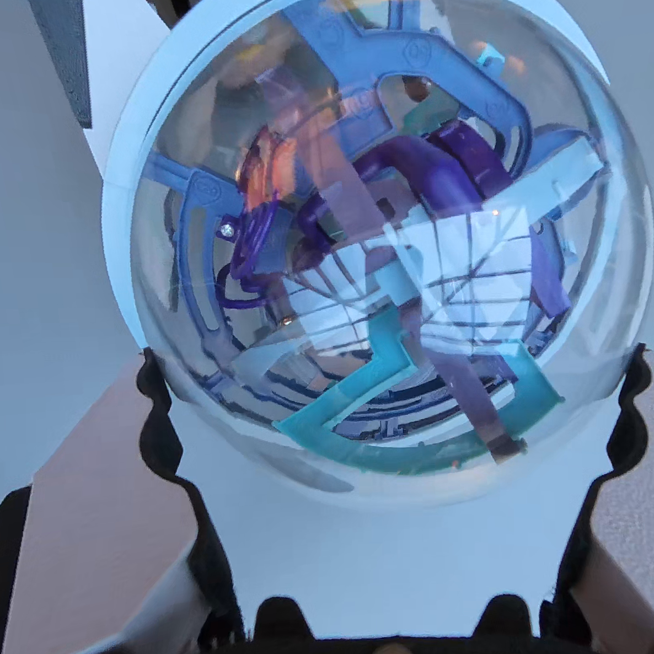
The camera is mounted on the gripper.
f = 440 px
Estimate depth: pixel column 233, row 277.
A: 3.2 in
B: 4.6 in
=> B
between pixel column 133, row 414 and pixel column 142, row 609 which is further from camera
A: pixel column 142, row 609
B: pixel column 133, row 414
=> B
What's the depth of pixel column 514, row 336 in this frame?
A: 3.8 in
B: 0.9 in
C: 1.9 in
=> A
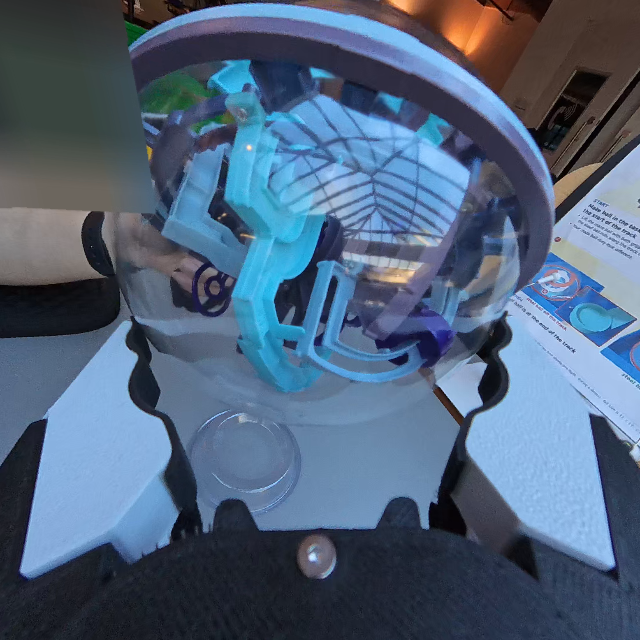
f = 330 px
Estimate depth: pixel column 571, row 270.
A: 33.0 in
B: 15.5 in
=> B
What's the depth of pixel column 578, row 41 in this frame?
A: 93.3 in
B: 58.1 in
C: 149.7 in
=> C
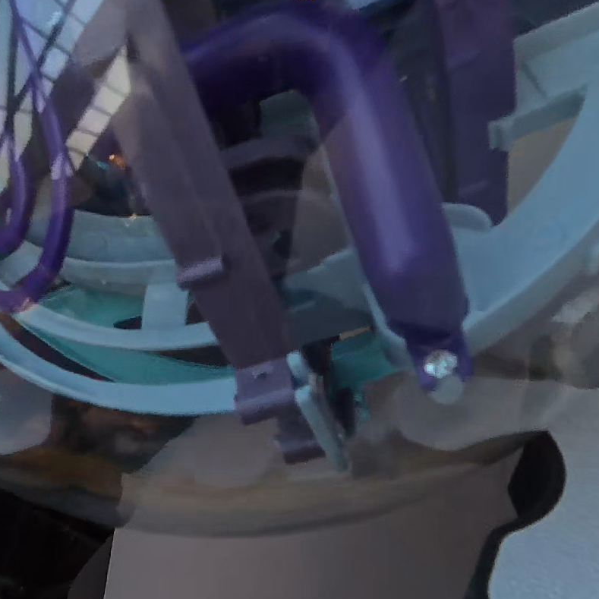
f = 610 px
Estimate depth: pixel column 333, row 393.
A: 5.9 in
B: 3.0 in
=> B
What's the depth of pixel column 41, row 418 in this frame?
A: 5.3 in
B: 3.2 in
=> B
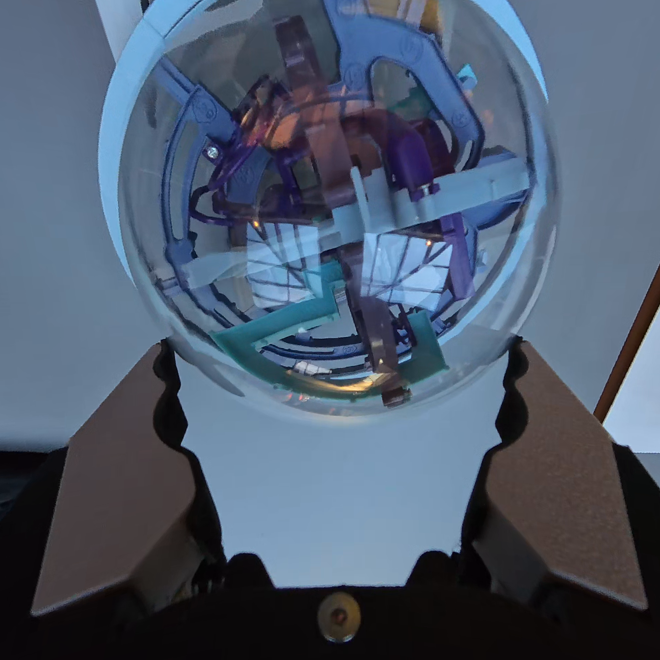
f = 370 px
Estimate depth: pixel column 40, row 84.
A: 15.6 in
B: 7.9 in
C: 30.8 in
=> B
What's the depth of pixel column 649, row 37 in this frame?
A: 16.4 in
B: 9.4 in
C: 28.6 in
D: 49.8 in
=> B
